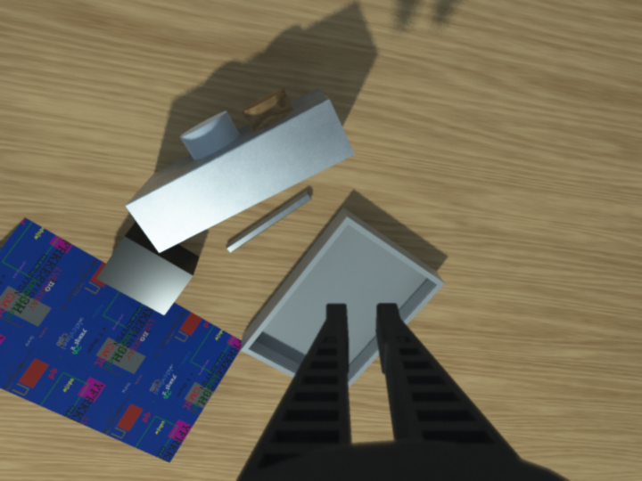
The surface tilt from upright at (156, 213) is 90°.
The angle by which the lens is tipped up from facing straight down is 24°.
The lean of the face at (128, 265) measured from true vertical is 90°.
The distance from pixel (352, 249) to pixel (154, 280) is 117 mm.
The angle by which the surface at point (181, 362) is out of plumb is 64°.
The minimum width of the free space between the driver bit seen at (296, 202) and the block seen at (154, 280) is 18 mm.
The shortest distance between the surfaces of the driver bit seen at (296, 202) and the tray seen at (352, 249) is 19 mm.
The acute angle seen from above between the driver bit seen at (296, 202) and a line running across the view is 34°.
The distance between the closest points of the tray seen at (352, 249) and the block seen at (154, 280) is 53 mm.
